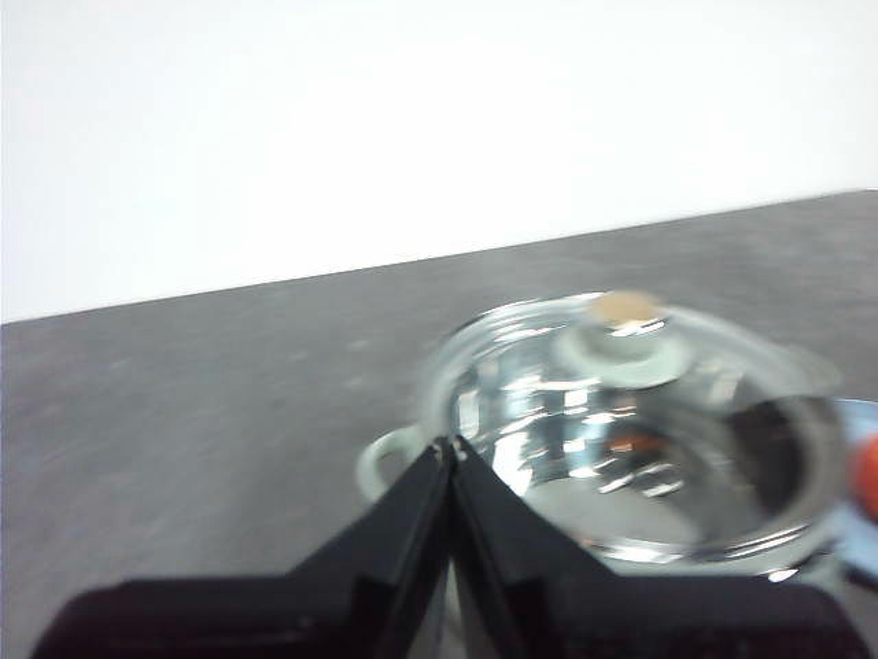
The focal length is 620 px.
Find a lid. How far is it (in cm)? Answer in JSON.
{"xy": [663, 431], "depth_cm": 43.0}
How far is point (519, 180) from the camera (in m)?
0.851
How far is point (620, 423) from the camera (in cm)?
43.8
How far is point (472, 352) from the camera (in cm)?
42.9
